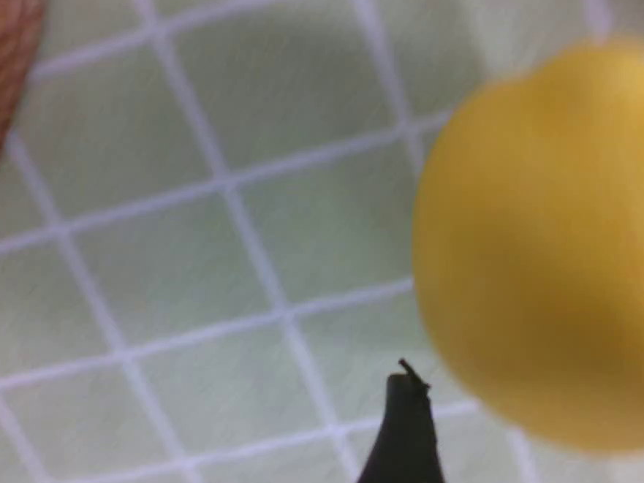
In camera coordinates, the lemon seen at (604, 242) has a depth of 10.1 centimeters.
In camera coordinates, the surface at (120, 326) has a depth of 17.6 centimeters.
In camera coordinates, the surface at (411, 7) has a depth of 14.6 centimeters.
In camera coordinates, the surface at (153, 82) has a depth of 15.7 centimeters.
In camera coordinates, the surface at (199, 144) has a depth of 16.0 centimeters.
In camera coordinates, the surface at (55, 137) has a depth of 16.3 centimeters.
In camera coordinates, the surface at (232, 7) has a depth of 15.0 centimeters.
